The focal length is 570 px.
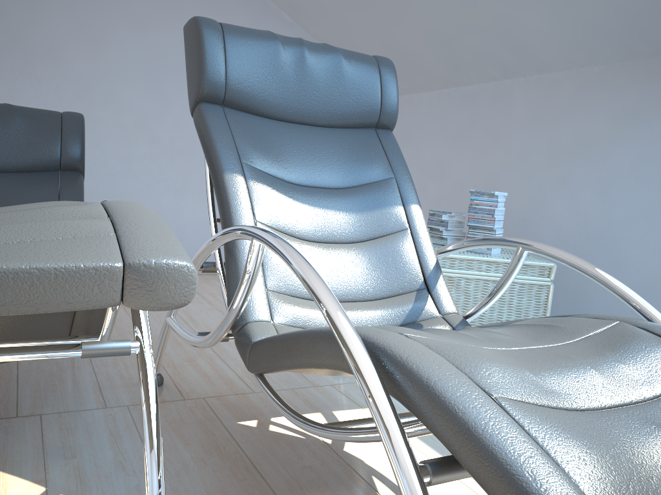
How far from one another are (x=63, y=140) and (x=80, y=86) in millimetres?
1893

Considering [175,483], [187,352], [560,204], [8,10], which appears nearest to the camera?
[175,483]

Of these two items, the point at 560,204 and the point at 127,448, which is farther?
the point at 560,204

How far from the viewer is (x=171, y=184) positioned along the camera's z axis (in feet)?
13.4

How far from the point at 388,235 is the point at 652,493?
115cm

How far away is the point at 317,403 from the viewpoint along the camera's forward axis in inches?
79.3

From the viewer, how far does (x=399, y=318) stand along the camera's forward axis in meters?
1.62

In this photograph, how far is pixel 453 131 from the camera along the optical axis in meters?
3.99

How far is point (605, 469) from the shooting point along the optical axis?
0.69 metres

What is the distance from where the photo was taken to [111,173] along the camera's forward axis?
3884 millimetres

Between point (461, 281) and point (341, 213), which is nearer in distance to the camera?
point (341, 213)

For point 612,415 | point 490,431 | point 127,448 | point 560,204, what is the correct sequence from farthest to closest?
point 560,204
point 127,448
point 612,415
point 490,431

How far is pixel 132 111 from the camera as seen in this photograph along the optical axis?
3890 mm

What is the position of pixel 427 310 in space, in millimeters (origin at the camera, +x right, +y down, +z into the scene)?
(282, 183, 1660)

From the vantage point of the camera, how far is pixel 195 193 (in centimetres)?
417

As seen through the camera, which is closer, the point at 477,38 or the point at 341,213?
the point at 341,213

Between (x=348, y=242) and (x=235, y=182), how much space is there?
39 centimetres

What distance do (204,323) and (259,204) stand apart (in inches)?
58.8

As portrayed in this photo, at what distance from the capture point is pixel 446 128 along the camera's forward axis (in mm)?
4056

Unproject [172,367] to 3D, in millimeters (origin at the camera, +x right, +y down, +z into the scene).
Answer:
(-617, 471, 2238)

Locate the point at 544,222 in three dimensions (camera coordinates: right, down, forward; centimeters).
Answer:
(123, -14, 328)

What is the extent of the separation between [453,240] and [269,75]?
1363mm

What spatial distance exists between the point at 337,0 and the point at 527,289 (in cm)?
233
